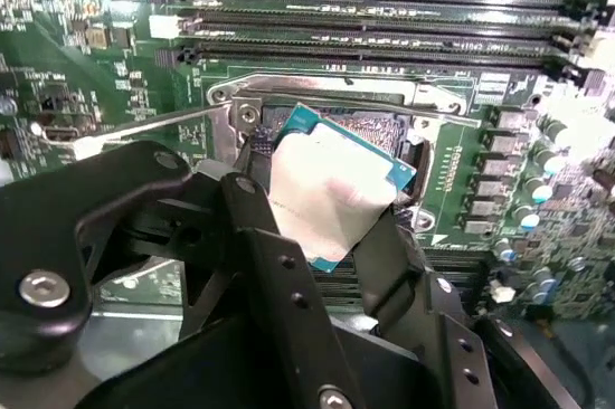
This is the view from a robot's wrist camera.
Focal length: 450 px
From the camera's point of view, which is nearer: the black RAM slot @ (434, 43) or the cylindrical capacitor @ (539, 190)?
The black RAM slot.
